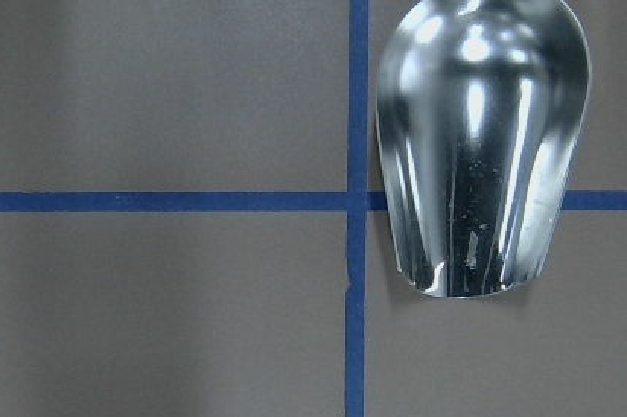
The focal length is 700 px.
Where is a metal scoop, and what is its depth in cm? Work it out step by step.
Pixel: (478, 125)
Edges: (375, 112), (579, 138)
Size in pixels = sqrt((579 - 375)^2 + (138 - 112)^2) = 206 px
True size ≈ 9.5 cm
Depth = focal length * true size / size in pixels = 700 * 9.5 / 206 = 32.3 cm
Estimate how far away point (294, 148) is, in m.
0.363
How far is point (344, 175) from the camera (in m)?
0.363
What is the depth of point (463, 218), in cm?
33.9
